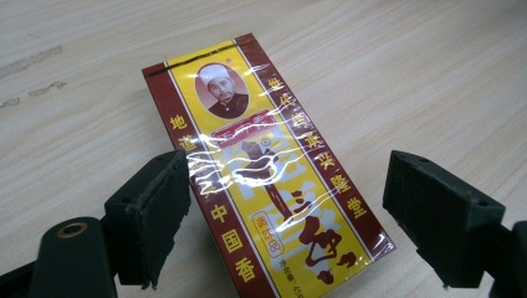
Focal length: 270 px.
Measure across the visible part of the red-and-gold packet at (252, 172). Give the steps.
Physical size ≈ 5.8 cm
Edges: (196, 199), (324, 139)
Apparent size = √((324 − 196)² + (199 − 139)²) = 141 px
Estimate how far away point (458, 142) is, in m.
0.149
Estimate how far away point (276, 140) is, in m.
0.115
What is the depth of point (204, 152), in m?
0.111
